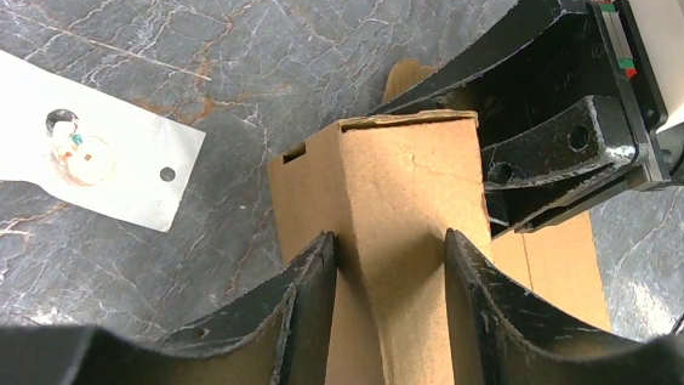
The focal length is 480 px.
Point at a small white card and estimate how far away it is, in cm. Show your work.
Pixel: (119, 162)
Opposite edges: (61, 198), (103, 93)
Size in pixels = √((103 − 61)² + (198 − 93)²) = 113 px
True size ≈ 4.3 cm
Depth = focal length × true size ÷ size in pixels = 480 × 4.3 ÷ 113 = 18.3 cm
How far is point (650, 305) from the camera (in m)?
0.332
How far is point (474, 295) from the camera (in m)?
0.096
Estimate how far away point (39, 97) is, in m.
0.169
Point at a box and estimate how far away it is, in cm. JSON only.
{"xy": [386, 181], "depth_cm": 14.2}
